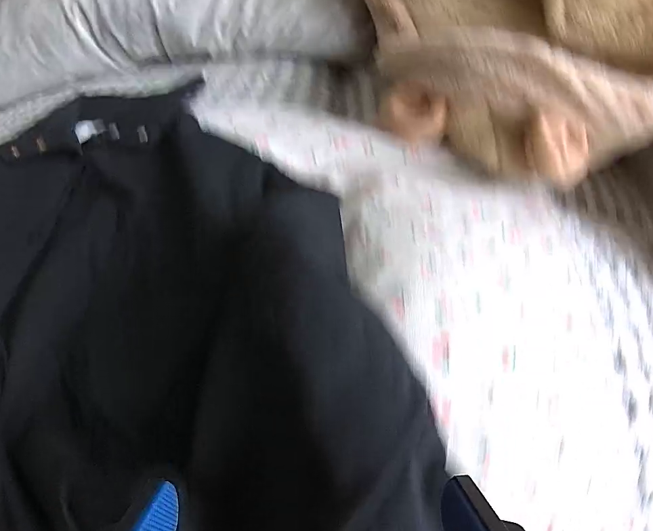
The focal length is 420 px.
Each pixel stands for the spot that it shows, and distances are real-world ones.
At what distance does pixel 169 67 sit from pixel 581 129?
0.600 metres

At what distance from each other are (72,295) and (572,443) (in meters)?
0.367

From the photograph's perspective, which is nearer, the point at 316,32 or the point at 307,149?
the point at 307,149

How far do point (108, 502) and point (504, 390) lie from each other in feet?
0.776

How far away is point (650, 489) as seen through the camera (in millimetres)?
179

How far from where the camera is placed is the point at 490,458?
198mm

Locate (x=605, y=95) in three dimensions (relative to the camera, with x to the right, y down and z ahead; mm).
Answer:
(253, -176, 304)

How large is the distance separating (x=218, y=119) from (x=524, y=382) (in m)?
0.374

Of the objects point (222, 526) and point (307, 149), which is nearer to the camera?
point (222, 526)

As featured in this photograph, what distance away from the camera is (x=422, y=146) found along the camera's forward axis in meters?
0.396

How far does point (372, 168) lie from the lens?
357 mm

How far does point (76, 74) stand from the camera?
1.991 ft

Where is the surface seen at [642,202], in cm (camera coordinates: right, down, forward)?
(36.4, -10.0, 38.6)

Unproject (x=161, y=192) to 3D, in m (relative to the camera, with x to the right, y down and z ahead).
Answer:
(-0.142, -0.070, 0.347)

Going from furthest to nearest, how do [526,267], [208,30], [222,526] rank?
1. [208,30]
2. [526,267]
3. [222,526]

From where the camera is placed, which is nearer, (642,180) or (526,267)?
(526,267)

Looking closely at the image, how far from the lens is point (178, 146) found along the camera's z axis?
1.246ft

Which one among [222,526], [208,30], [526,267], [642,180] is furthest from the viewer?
[208,30]

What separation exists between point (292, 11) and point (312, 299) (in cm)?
57.7

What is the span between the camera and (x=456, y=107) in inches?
14.75

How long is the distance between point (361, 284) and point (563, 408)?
0.487ft

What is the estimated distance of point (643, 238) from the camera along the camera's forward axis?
1.113 ft

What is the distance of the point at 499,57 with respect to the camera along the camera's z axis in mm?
321
